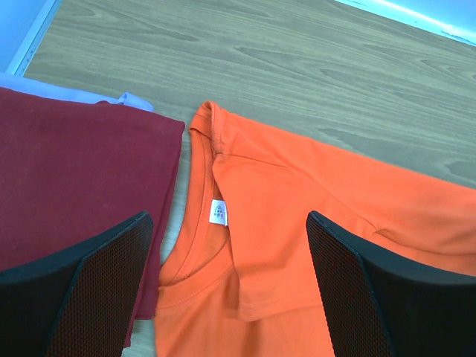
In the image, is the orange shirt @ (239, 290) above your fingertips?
No.
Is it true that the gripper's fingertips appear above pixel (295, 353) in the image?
Yes.
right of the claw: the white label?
No.
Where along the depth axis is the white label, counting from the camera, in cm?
31.6 cm.
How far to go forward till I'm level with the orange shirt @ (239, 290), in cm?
1.9 cm.
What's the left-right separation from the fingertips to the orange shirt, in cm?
0.6 cm to the right.
